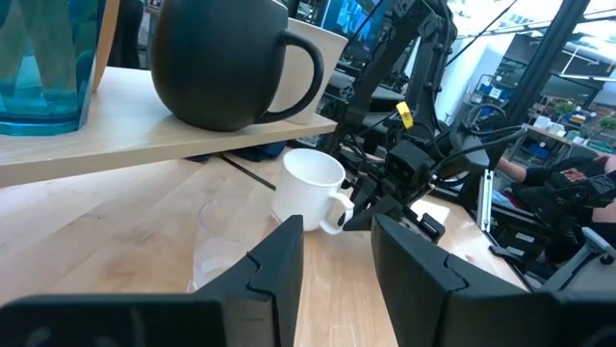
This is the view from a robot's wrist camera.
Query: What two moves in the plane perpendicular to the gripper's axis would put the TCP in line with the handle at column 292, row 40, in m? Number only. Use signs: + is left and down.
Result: [0.025, -0.073]
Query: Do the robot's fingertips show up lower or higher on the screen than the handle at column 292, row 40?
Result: lower
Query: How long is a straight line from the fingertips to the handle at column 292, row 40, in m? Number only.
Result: 0.184
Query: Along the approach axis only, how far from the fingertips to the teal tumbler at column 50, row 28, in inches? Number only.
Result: 3.0
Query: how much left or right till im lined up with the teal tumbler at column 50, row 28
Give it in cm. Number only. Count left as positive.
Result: 14.1
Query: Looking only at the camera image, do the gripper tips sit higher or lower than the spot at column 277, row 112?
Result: lower
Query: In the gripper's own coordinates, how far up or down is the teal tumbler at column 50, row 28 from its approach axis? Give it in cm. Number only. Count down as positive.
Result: -7.3
